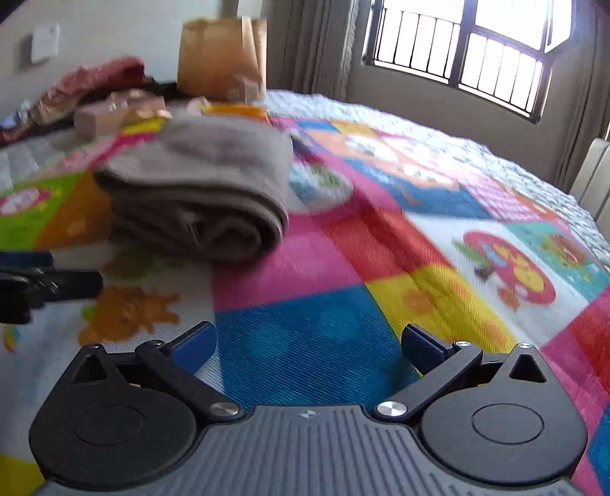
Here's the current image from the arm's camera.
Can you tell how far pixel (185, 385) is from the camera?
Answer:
Approximately 6.4 cm.
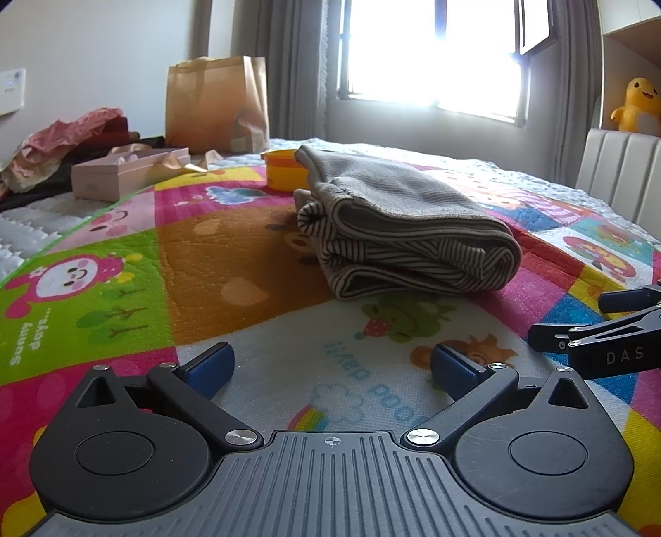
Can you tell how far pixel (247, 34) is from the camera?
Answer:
Approximately 164.7 cm.
